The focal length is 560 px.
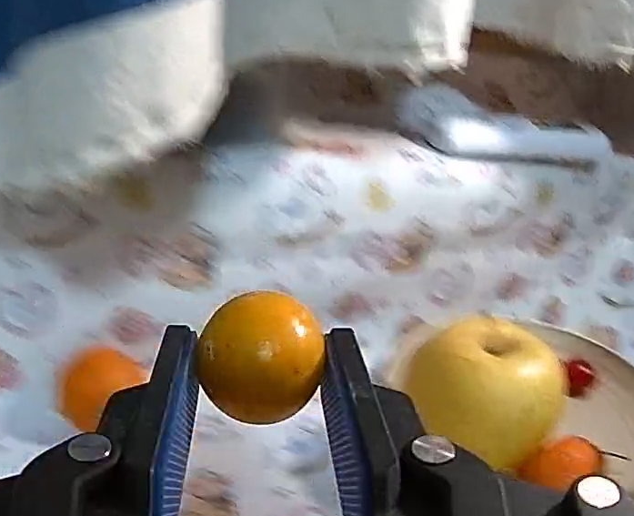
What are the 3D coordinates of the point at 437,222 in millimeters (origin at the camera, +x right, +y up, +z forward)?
(75, 21, 338)

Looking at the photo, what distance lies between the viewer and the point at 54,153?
0.545 feet

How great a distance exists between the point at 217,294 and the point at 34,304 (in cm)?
10.2

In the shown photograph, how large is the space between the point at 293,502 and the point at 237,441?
5.3 centimetres

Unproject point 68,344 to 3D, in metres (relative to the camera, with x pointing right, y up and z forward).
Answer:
(-0.136, -0.051, 0.285)

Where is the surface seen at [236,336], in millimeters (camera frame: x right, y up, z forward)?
(-16, -16, 110)

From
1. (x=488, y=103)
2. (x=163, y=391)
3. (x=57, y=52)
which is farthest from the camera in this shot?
(x=488, y=103)

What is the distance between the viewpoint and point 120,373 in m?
0.275

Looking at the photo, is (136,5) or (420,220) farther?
(420,220)

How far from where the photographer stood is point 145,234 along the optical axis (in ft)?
0.913

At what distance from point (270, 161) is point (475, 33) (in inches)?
11.08

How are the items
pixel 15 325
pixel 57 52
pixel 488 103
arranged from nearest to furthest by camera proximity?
pixel 57 52
pixel 15 325
pixel 488 103

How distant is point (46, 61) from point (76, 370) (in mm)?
170

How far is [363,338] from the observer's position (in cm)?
36.4

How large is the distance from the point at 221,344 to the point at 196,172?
18.6 centimetres

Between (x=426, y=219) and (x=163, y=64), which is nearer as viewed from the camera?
(x=163, y=64)

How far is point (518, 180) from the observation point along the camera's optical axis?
35.1 cm

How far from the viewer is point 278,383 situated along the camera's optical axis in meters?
0.110

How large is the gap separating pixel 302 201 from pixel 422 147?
0.092m

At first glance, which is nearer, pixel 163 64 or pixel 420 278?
pixel 163 64

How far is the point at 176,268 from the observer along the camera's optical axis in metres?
0.291

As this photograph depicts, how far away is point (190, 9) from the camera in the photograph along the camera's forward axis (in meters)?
0.174

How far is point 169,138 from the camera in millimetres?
184
